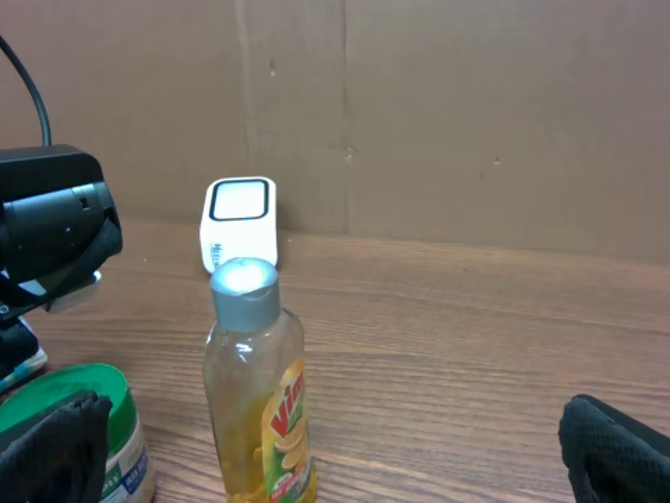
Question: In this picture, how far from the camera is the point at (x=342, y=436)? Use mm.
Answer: Approximately 327 millimeters.

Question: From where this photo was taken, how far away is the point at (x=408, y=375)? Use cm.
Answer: Approximately 38.4 centimeters.

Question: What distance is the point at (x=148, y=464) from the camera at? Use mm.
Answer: Approximately 275 millimeters.

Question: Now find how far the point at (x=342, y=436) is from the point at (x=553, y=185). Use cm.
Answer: Approximately 40.5 centimeters.

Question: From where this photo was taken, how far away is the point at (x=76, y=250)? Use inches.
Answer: Approximately 10.1 inches.

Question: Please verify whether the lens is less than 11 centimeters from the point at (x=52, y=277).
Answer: No.

